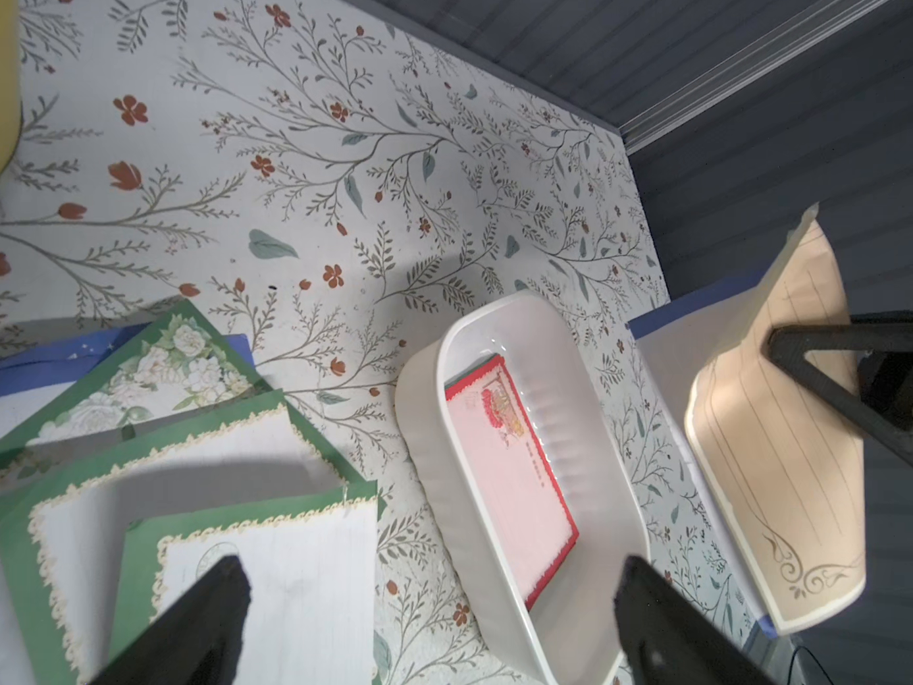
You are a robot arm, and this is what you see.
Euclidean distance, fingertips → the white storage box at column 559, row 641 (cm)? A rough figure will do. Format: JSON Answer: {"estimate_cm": 30}
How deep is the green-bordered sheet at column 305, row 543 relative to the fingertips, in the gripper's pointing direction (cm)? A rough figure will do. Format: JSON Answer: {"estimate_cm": 9}
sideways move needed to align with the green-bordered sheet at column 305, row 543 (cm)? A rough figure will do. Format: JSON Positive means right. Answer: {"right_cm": -6}
